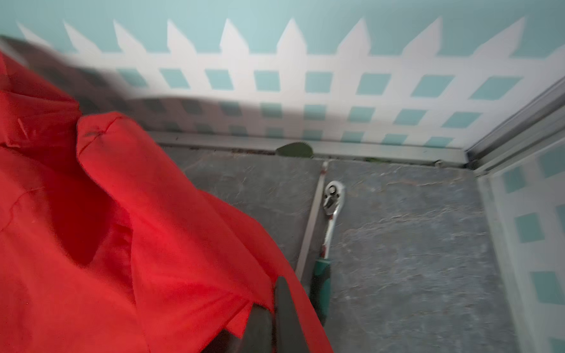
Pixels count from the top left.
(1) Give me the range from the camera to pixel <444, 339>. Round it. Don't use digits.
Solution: twenty-three centimetres
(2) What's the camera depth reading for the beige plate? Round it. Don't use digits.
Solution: not found
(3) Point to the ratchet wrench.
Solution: <330, 213>
